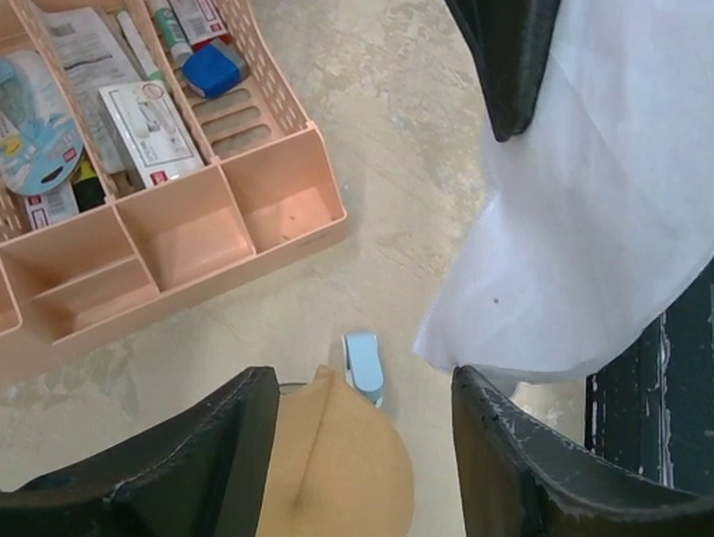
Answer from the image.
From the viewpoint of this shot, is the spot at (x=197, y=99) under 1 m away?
yes
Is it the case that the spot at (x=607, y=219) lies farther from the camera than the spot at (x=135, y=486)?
yes
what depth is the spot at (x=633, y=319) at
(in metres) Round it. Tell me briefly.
The spot at (x=633, y=319) sits about 0.13 m away.
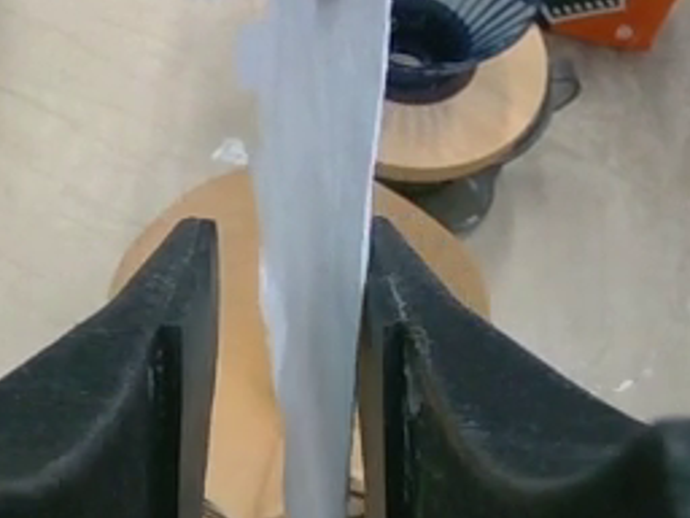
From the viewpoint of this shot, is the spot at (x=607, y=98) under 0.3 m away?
no
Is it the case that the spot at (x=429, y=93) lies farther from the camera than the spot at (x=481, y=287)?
yes
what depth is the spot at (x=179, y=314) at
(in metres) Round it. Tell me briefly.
The spot at (x=179, y=314) sits about 0.11 m away.
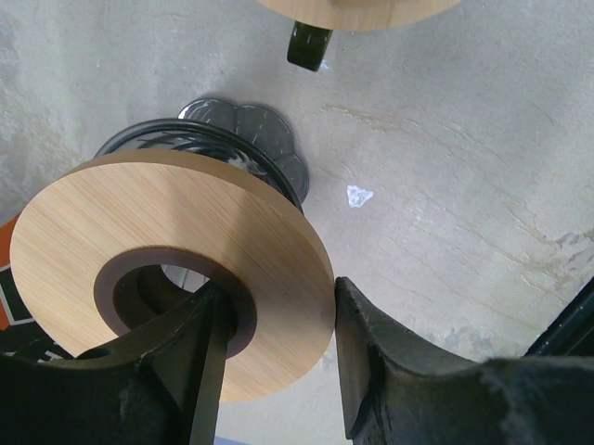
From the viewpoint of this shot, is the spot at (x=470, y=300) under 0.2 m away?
no
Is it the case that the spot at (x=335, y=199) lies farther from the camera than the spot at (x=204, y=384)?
yes
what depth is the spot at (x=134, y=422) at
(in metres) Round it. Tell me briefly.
The spot at (x=134, y=422) sits about 0.06 m away.
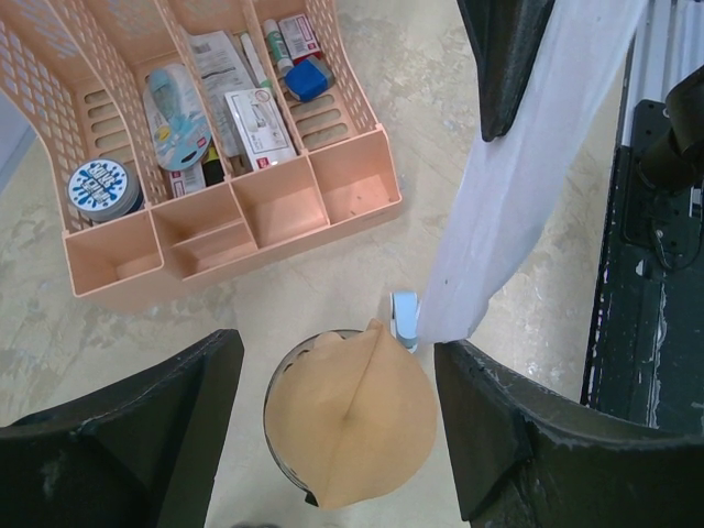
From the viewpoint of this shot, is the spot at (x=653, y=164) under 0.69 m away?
yes
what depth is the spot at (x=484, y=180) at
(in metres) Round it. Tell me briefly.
The spot at (x=484, y=180) sits about 0.13 m away.
